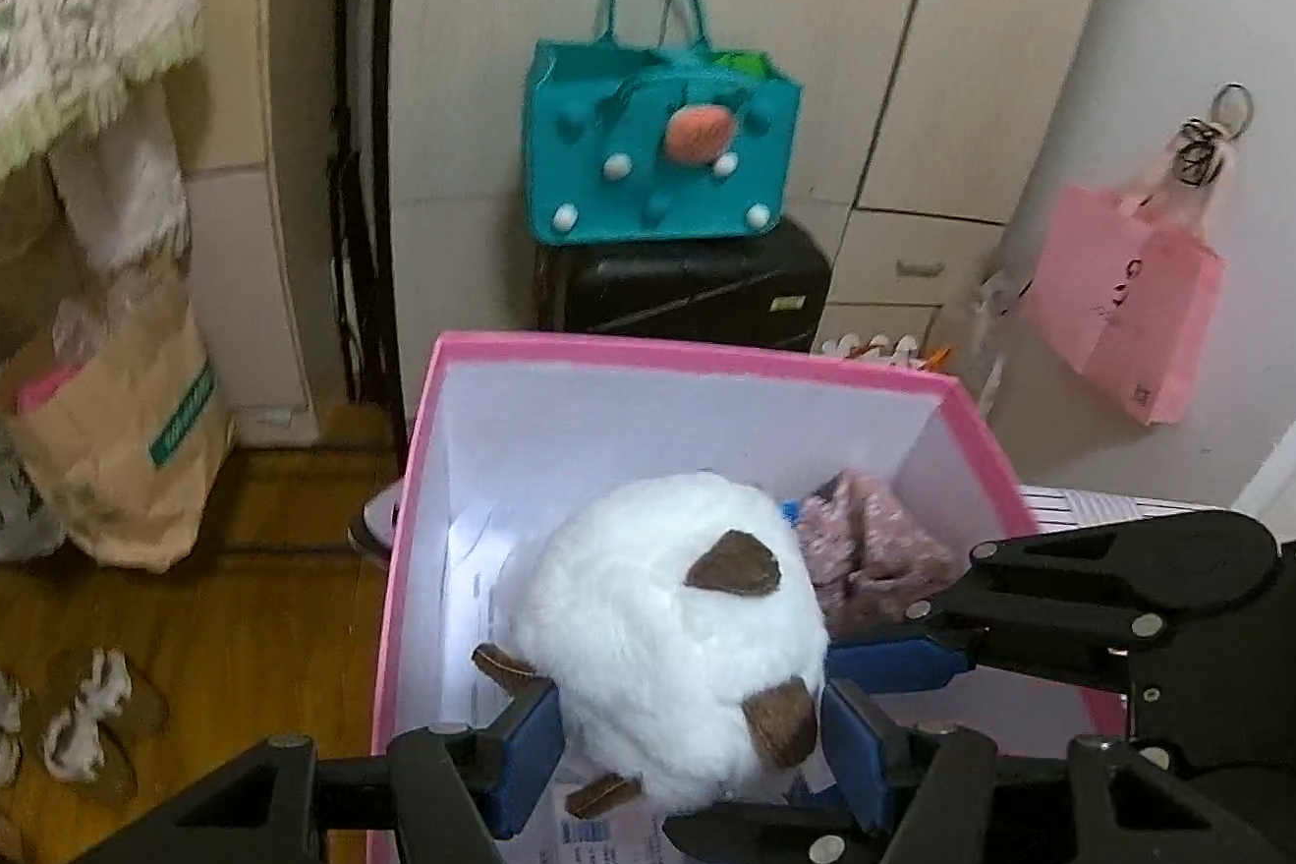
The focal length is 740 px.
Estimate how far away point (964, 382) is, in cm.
125.6
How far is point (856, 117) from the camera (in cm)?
93.7
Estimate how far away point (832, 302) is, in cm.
120.6
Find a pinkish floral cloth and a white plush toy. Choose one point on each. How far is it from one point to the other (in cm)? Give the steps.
Pinkish floral cloth: at (874, 561), depth ≈ 27.9 cm
White plush toy: at (672, 619), depth ≈ 14.8 cm
Gap across the image ≈ 7.6 cm
Depth gap = 27.9 - 14.8 = 13.1 cm
Distance = sqrt(gap across the image^2 + depth gap^2) = sqrt(7.6^2 + 13.1^2) = 15.1 cm
